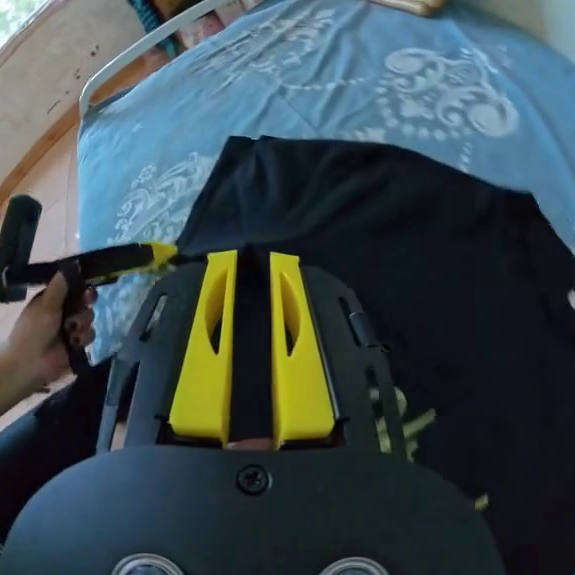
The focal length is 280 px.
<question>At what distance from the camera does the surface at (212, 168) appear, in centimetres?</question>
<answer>It's 45.5 centimetres away.</answer>
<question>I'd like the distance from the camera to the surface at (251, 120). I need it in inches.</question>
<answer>The surface at (251, 120) sits about 18.5 inches away.</answer>
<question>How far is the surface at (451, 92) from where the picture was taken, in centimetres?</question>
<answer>37.6 centimetres or so.</answer>
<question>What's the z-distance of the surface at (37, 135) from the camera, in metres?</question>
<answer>It's roughly 2.225 metres from the lens.</answer>
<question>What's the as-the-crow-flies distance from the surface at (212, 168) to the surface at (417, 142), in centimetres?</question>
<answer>Roughly 34.3 centimetres in a straight line.</answer>
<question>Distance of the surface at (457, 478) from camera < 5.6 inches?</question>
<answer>no</answer>
